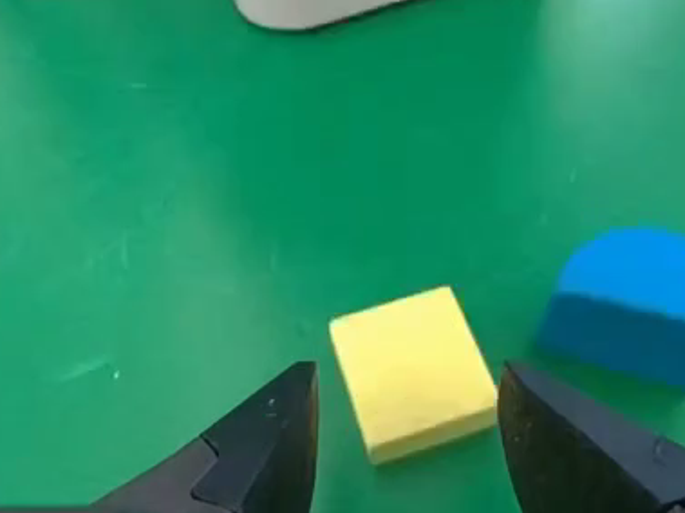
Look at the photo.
Q1. If this photo were flipped left-to-right, would the blue half-round block at 651,315 be to the right or left of the yellow block at 423,391?
A1. left

Q2. Shifting the yellow block at 423,391 which way, left or right in the camera view, would widen the horizontal gap between it and the blue half-round block at 651,315?
A2. left

